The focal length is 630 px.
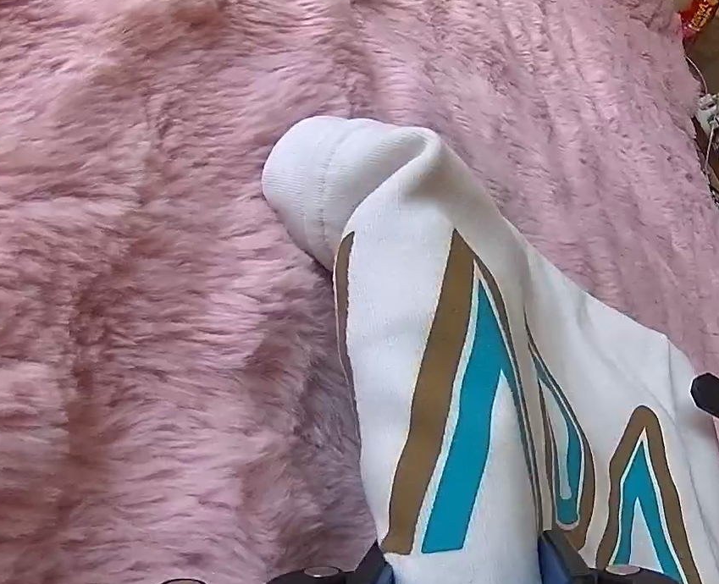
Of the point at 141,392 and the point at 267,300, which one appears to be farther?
the point at 267,300

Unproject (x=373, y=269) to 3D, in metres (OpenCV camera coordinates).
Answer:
(0.003, -0.005, 0.150)

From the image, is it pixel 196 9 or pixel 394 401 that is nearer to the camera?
pixel 394 401

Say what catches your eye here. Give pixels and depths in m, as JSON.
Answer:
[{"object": "pink fluffy bed cover", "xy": [52, 209], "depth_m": 0.129}, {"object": "small white garment", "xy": [476, 354], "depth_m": 0.140}]

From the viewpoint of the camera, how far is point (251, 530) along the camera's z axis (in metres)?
0.138

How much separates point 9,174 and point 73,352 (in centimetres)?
4.4

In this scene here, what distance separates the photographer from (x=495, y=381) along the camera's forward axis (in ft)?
0.451

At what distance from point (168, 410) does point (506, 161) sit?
27.0 centimetres

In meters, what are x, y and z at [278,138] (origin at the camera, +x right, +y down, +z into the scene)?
(-0.027, -0.049, 0.197)

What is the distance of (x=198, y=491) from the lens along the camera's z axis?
0.431 ft

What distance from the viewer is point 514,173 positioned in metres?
0.351

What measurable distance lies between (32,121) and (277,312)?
0.265ft

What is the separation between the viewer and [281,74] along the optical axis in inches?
8.39

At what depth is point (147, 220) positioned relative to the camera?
14.8cm

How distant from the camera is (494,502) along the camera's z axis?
0.397ft

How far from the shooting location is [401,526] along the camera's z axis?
0.118 meters

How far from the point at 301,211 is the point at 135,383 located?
0.222 ft

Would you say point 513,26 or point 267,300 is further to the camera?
point 513,26
